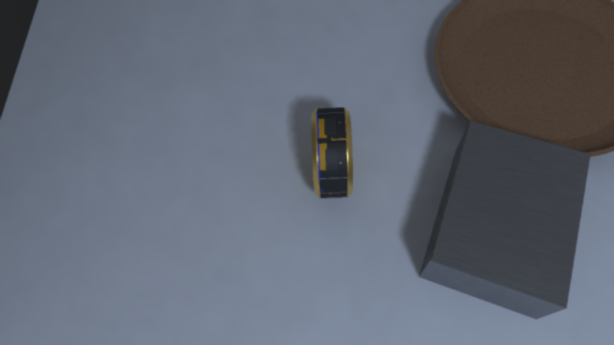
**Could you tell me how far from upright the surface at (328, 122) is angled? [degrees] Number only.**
78

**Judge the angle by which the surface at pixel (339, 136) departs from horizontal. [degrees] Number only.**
9

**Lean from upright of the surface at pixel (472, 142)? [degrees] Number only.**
90

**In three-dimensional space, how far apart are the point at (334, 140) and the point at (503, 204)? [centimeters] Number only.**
15.1

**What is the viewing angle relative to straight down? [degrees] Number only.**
26

